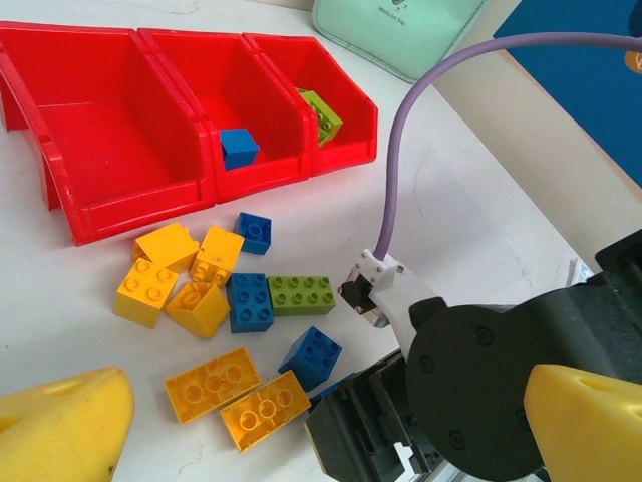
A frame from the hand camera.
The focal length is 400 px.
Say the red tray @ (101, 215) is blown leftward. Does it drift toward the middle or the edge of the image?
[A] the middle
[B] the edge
[B] the edge
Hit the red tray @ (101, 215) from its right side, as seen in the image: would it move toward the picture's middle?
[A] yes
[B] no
[B] no
